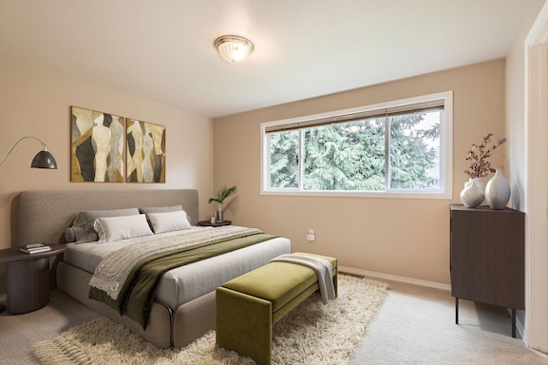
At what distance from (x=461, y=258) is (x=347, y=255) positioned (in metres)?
1.60

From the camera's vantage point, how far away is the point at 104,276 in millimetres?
2200

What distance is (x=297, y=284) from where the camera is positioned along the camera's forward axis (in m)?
2.01

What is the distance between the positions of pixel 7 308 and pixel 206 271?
2.07 m

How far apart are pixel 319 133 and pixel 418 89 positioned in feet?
4.71

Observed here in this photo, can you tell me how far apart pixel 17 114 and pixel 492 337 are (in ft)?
16.5

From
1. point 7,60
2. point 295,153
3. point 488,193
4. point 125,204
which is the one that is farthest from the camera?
point 295,153

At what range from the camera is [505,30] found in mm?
2339

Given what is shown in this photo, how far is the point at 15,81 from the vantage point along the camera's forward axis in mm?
2832

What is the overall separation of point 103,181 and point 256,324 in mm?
3057

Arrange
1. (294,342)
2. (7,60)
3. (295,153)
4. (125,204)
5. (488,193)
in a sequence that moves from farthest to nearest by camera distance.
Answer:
(295,153) → (125,204) → (7,60) → (488,193) → (294,342)

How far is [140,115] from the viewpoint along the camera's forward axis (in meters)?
3.99

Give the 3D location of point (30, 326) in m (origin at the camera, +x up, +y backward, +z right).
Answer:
(-1.23, -2.19, -2.08)

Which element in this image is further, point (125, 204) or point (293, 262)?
point (125, 204)

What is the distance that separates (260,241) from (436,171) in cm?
231

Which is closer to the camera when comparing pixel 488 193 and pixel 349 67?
pixel 488 193

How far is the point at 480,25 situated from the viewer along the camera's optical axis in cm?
226

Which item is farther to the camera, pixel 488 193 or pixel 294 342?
pixel 488 193

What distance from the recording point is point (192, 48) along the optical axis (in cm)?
260

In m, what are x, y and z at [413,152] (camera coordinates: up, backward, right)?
(0.38, -3.39, 1.79)

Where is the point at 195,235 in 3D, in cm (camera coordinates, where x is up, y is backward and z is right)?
(-64, -312, -95)

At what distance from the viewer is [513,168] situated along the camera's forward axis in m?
2.44

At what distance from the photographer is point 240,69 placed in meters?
3.06
